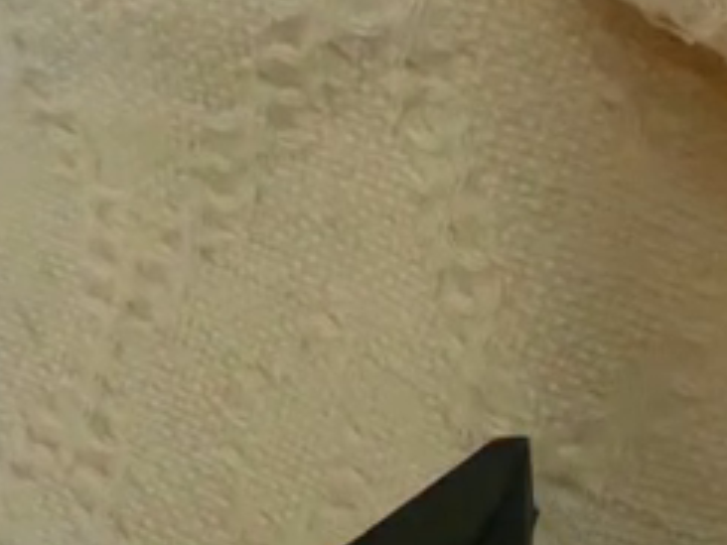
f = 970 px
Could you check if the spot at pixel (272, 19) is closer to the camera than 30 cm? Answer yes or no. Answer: Yes.
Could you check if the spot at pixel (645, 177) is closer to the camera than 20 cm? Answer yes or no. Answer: Yes.
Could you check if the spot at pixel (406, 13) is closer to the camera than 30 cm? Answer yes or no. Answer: Yes.
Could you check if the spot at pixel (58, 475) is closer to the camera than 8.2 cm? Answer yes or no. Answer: No.
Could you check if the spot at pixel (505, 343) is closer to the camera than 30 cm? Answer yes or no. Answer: Yes.
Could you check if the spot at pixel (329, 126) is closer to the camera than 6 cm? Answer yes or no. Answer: No.
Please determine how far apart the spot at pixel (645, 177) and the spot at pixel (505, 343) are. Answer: 2.8 cm.
